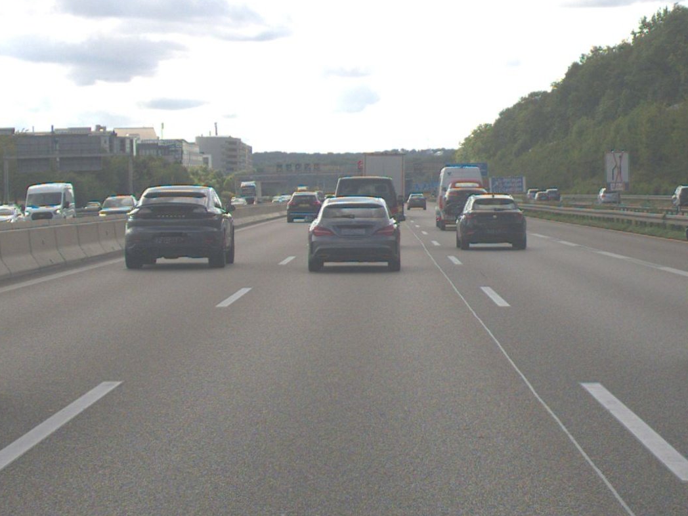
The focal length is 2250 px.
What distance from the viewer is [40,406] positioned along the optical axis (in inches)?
628

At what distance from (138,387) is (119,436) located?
3413 mm

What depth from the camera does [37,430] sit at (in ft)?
46.9

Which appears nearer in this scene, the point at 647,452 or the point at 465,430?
the point at 647,452

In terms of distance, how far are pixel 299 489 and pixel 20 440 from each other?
285cm

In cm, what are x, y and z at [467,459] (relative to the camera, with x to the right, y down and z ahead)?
(69, 113, 1268)

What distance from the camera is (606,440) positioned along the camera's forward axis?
1352 cm

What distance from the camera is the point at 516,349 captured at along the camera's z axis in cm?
2101

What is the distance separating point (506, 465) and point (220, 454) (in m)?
1.71

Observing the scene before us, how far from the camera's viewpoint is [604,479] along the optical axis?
1181 cm

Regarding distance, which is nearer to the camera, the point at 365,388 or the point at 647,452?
the point at 647,452

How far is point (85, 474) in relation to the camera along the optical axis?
1212cm

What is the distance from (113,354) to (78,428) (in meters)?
6.27

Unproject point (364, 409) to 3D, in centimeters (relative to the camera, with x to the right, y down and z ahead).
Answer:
(14, 104, 1558)

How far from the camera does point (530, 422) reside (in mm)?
14346

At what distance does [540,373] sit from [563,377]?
37 centimetres

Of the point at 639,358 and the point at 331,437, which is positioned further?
the point at 639,358

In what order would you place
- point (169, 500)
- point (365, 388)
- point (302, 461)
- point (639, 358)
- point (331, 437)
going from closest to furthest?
1. point (169, 500)
2. point (302, 461)
3. point (331, 437)
4. point (365, 388)
5. point (639, 358)

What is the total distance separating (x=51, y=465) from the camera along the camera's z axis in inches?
492

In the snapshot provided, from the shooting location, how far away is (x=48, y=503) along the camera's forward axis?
11053mm

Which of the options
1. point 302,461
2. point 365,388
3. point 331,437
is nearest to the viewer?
point 302,461

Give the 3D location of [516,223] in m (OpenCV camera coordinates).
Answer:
(4.42, -0.88, 57.62)

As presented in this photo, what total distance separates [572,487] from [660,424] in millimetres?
2926
